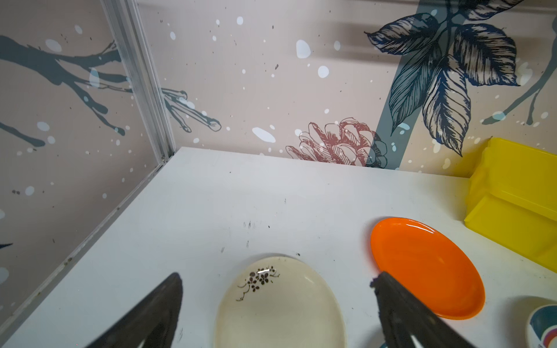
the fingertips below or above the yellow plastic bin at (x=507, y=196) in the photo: Below.
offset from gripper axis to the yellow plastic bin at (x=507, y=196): Right: 0.36m / down: 0.09m.
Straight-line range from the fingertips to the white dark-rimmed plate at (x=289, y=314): 0.20m.
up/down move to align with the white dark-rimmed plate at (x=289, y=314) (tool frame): Down: 0.18m.
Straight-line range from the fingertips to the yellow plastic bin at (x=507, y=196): 0.42m.
